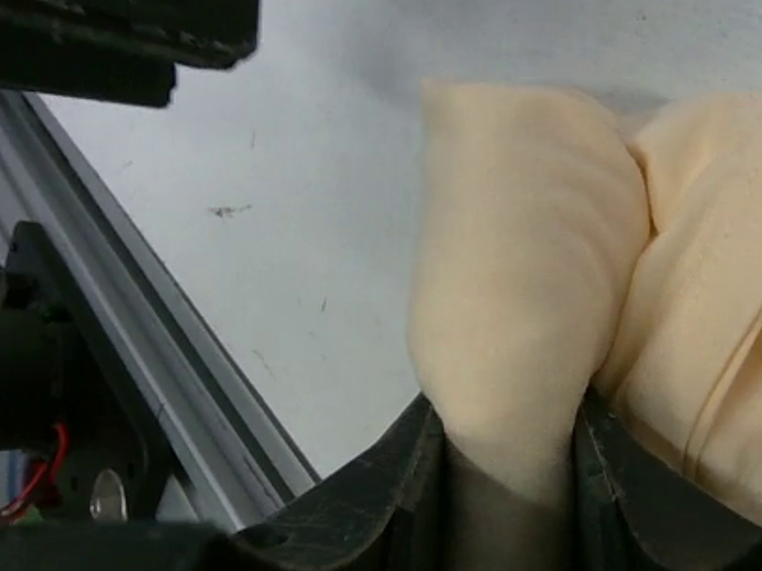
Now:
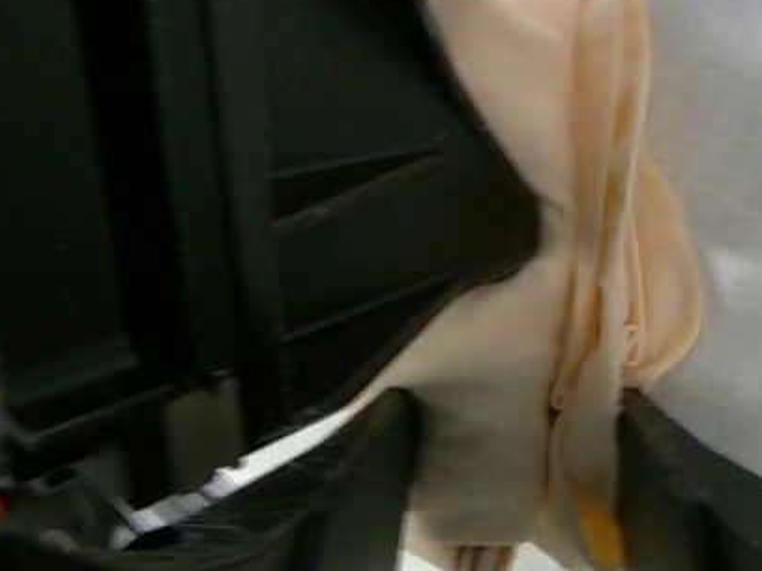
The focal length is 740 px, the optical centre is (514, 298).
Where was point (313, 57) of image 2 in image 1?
moved
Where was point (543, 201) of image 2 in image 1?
moved
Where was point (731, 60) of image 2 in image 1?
out of view
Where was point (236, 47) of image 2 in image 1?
moved
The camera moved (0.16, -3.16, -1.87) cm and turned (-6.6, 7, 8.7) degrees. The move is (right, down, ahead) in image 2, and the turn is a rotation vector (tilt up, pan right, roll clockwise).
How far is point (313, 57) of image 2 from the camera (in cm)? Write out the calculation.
Match in image 1: it moved, so can't triangulate
Depth ≈ 8.9 cm
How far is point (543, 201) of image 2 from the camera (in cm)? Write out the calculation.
Match in image 1: it moved, so can't triangulate
Depth ≈ 14.1 cm
